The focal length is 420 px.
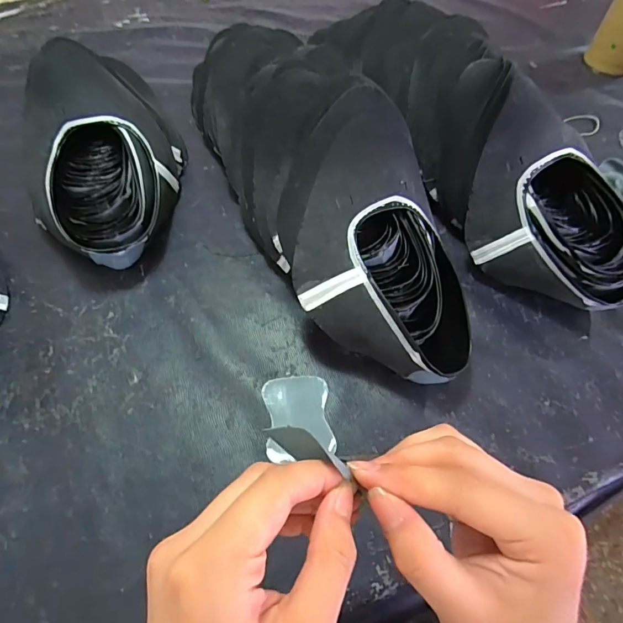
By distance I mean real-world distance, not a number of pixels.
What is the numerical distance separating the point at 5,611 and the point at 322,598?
293mm

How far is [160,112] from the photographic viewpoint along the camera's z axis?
1.747 ft

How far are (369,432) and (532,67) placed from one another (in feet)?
2.425

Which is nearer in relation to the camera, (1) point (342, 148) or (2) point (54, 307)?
(1) point (342, 148)

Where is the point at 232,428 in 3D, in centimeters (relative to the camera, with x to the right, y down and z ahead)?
(-7.0, 10.3, 36.7)

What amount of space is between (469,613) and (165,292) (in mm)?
380

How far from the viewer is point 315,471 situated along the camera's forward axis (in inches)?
6.51

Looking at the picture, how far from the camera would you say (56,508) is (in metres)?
0.327

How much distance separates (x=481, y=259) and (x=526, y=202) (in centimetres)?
6.9

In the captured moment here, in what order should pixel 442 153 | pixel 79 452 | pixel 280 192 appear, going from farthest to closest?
pixel 442 153 → pixel 280 192 → pixel 79 452

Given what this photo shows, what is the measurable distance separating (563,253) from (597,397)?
0.461ft

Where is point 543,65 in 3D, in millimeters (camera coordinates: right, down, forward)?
(412, -437, 743)

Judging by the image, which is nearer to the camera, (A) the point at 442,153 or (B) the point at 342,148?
(B) the point at 342,148

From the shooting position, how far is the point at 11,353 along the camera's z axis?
403mm

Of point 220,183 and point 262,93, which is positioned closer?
point 262,93

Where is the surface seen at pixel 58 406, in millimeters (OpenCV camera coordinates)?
(-227, 85, 375)

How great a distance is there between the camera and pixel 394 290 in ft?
1.264

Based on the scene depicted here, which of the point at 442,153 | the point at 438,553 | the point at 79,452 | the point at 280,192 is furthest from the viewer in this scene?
the point at 442,153

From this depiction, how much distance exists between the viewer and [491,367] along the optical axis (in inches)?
15.99

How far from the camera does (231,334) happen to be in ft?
1.363

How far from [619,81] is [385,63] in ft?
1.532

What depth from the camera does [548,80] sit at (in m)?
0.715

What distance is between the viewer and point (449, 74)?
456 millimetres
